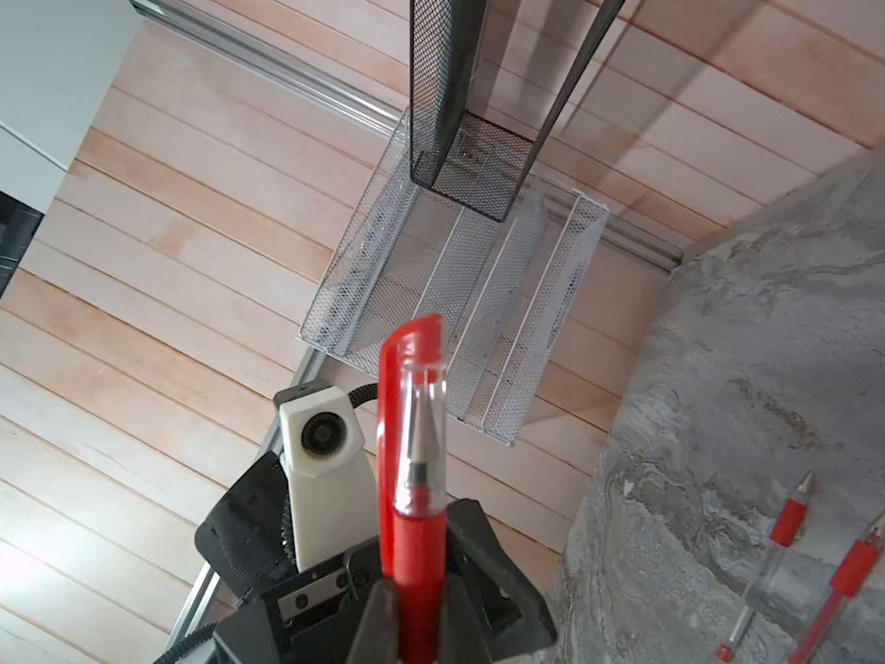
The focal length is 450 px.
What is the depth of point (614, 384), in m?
0.687
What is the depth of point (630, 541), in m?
0.477
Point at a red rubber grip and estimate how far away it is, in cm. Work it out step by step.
Pixel: (860, 560)
Edge pixels: (839, 592), (870, 545)
Size in pixels = √((870 - 839)² + (592 - 545)²) = 56 px
True size ≈ 3.1 cm
Depth = focal length × true size / size in pixels = 450 × 3.1 / 56 = 24.9 cm
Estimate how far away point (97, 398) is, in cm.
69.5
